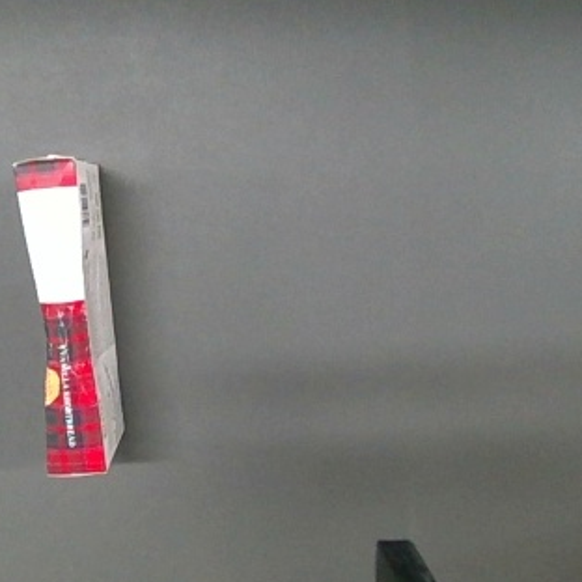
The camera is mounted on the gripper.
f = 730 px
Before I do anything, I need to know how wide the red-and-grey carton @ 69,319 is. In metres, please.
0.050 m
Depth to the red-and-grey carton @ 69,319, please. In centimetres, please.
47.0 cm
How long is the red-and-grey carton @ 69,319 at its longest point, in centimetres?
21.4 cm
